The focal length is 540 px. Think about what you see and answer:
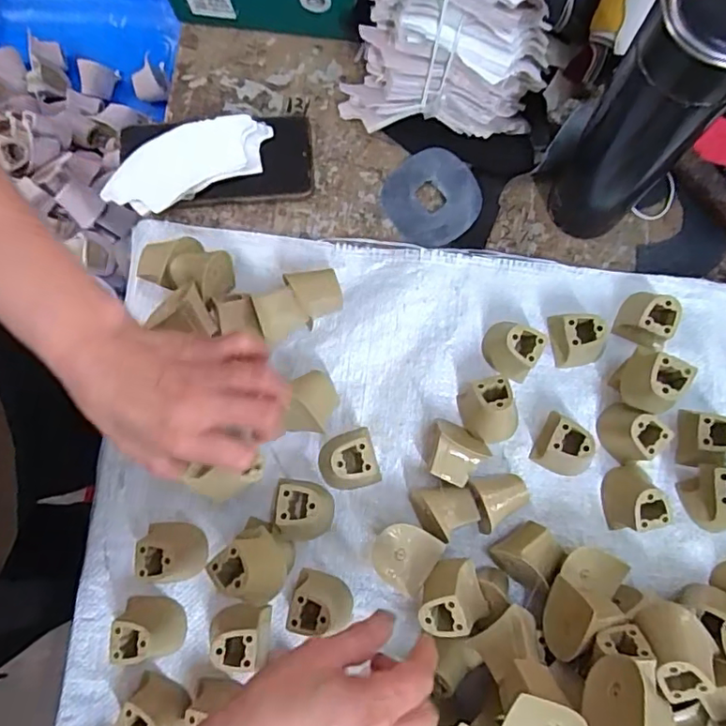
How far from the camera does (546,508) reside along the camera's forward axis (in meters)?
0.423

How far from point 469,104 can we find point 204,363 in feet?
0.986

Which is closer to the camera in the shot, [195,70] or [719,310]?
[719,310]

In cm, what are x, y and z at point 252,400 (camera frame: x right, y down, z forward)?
(-6.3, 2.2, 31.9)

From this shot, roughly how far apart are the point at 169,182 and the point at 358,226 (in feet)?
0.528

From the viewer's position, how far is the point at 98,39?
0.807 meters

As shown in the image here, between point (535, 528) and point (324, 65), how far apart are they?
1.443 ft

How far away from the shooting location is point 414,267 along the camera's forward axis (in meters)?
0.453

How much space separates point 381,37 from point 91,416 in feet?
1.176

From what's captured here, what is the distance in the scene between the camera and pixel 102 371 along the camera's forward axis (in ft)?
1.030

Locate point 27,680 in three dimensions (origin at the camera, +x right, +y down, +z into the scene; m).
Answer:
(-0.637, 0.606, 1.073)

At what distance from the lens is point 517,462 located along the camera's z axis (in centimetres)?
43.2

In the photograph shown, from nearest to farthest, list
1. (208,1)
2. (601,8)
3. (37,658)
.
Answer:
(601,8) → (208,1) → (37,658)

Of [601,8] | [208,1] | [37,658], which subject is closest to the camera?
[601,8]

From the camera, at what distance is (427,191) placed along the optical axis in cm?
47.5

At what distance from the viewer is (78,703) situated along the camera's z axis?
0.414 metres

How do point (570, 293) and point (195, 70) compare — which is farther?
point (195, 70)

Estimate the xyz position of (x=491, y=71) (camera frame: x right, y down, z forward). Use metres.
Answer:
(0.099, -0.222, 0.409)

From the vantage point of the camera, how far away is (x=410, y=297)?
449 mm

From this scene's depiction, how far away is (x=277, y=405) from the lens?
32.8 centimetres

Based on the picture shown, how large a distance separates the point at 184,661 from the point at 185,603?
0.041 metres

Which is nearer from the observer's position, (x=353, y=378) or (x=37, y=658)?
(x=353, y=378)

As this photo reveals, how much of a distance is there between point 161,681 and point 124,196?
0.381m
